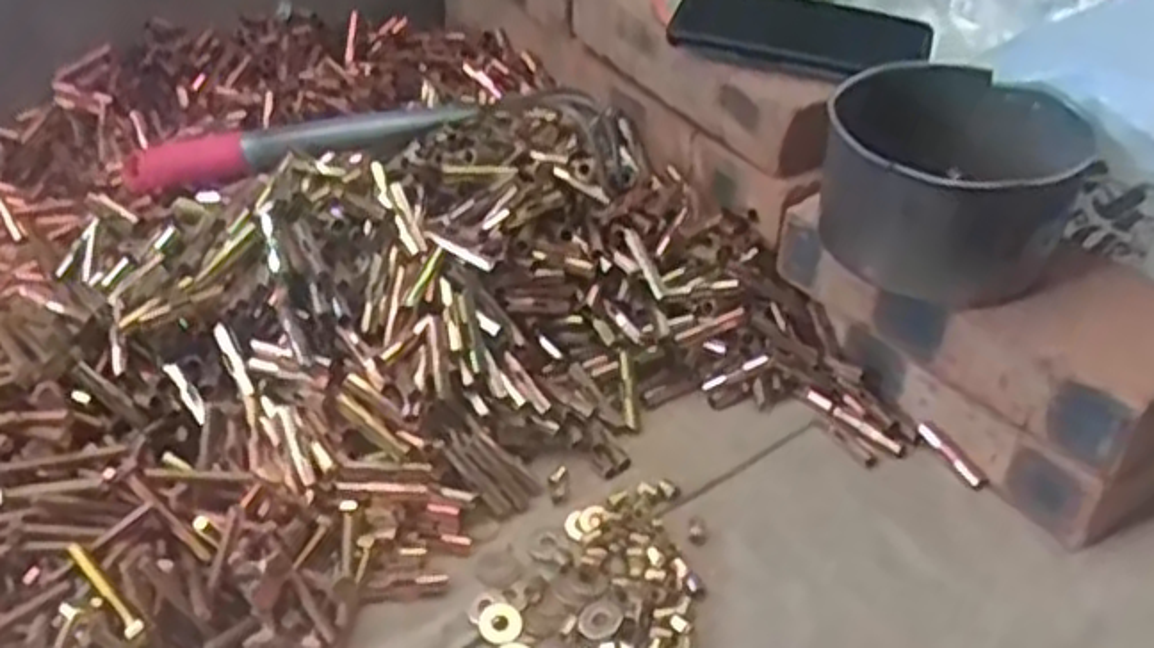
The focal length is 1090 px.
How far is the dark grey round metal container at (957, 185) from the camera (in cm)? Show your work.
Opposite edges: (822, 160), (1095, 160)
Physical span across the view ≈ 15.2 cm
Apparent span = 1095 - 822 = 273 px
Depth = focal length * physical span / apparent span = 1090 * 15.2 / 273 = 60.7 cm
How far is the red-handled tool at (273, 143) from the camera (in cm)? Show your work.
Opposite edges: (126, 163), (471, 114)
Physical span across the view ≈ 22.9 cm
Apparent span = sqrt((471 - 126)^2 + (163 - 114)^2) = 348 px
Depth = focal length * physical span / apparent span = 1090 * 22.9 / 348 = 71.7 cm
